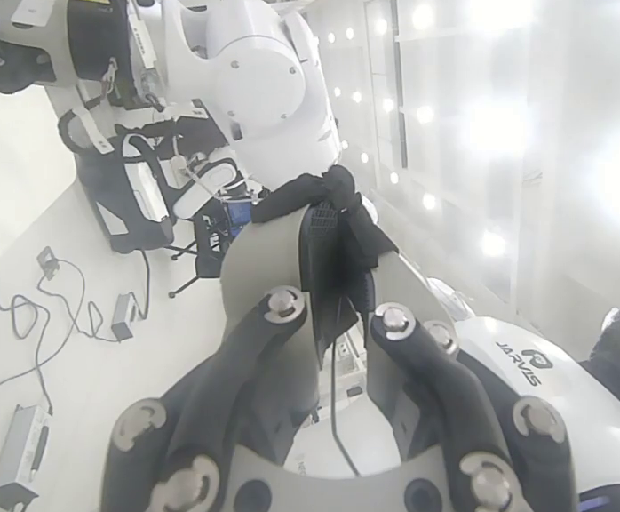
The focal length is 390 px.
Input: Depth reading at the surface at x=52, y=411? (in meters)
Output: 1.70 m.
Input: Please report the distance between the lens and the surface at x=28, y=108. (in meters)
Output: 0.58 m.
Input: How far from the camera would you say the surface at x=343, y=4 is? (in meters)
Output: 6.87 m.
